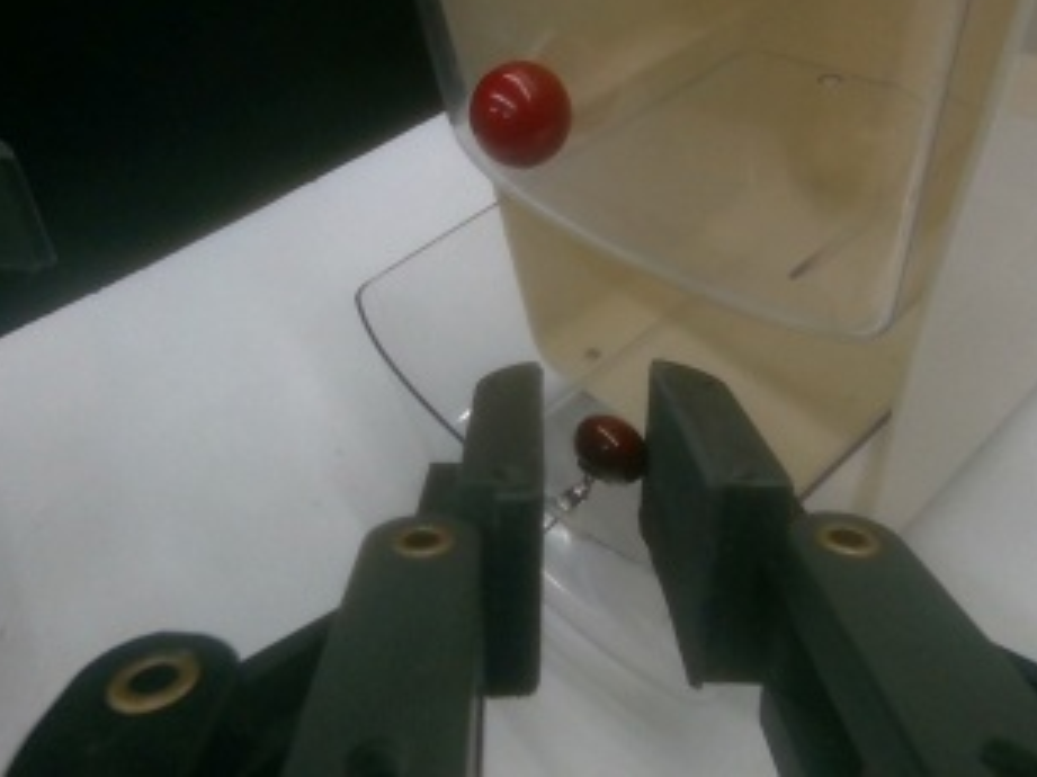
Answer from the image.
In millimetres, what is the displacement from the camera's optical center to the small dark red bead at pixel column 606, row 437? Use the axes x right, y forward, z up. (9, 86, -8)
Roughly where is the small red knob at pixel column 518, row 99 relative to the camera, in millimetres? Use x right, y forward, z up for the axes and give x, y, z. (-2, 117, 43)
